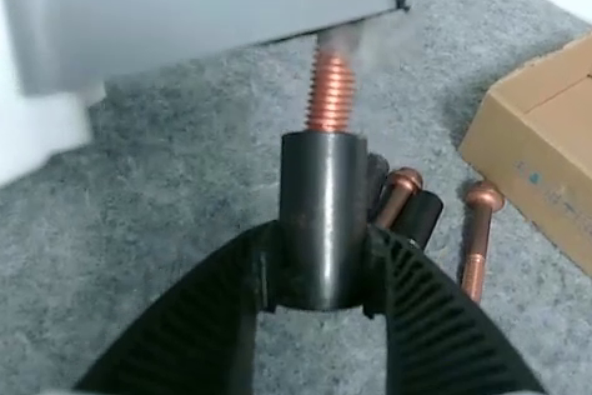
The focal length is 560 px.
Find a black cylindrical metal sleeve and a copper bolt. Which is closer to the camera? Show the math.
Black cylindrical metal sleeve: pixel (324, 165), depth ~ 11.5 cm
Copper bolt: pixel (485, 200), depth ~ 30.0 cm
Depths: 11.5 < 30.0
Closer: black cylindrical metal sleeve
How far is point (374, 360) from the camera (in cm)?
23.7
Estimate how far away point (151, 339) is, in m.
0.085
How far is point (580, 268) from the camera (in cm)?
28.8
